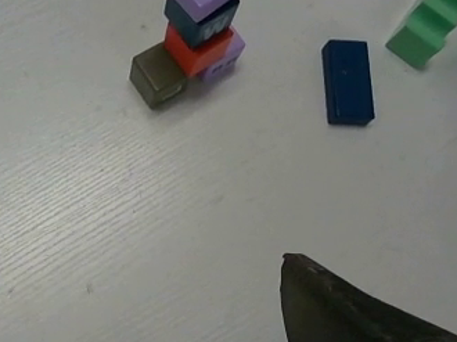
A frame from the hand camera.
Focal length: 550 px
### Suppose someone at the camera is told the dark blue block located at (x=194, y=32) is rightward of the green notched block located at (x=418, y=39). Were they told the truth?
no

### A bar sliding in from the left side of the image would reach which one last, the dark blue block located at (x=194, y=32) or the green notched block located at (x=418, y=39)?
the green notched block

